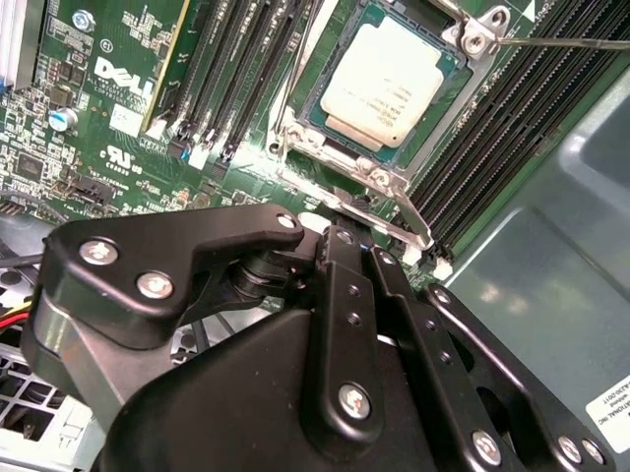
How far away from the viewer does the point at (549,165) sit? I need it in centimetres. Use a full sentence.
The camera sees the point at (549,165) at a depth of 18.8 cm.

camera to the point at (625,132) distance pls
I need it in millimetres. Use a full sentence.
The z-distance from the camera to the point at (625,132) is 164 mm.

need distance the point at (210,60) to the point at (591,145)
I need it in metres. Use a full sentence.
Going straight from the point at (210,60) to the point at (591,145) covers 0.175 m.

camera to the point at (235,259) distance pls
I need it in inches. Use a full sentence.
Measured from the camera, the point at (235,259) is 4.1 in away.

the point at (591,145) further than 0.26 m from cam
Nope

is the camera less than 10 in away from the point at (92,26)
Yep

